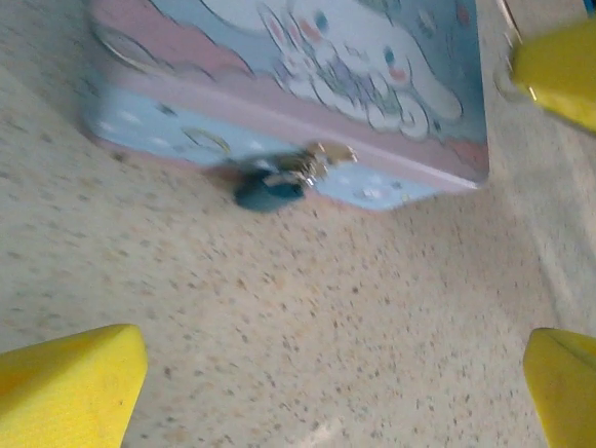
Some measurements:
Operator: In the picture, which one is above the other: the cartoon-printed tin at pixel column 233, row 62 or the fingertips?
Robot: the cartoon-printed tin at pixel column 233, row 62
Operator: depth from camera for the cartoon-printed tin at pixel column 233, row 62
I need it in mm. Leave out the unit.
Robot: 127
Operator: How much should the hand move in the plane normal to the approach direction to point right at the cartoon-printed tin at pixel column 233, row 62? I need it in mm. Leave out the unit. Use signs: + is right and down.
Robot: (-33, -55)
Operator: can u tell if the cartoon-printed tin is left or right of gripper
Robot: left
